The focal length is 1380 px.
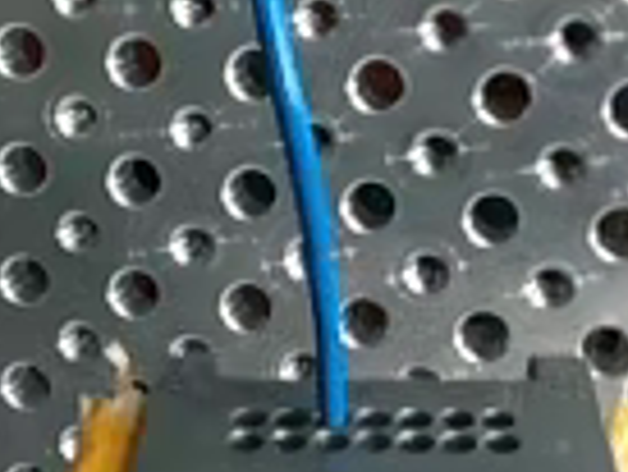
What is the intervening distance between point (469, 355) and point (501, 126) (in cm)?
3.9

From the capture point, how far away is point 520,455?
0.383 feet

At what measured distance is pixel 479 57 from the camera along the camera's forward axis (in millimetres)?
214

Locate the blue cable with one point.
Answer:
[286,57]

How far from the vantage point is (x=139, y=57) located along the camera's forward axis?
22.9 cm

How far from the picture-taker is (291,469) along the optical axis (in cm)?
11.7

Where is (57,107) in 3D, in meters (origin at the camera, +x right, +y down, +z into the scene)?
(-0.043, -0.021, 0.231)

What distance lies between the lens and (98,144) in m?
0.232

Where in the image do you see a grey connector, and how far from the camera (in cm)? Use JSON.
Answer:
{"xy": [373, 465], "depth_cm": 11.7}

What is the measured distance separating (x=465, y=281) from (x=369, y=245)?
0.017 m

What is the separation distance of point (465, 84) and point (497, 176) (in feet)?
0.051

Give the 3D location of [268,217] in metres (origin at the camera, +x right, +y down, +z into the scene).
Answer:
(-0.008, -0.003, 0.228)

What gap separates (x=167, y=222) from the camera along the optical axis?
0.764 ft

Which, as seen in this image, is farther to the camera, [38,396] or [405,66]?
[38,396]

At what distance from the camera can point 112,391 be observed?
0.802 ft

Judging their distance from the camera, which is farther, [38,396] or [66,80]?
[38,396]

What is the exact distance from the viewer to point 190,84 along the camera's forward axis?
0.225 m
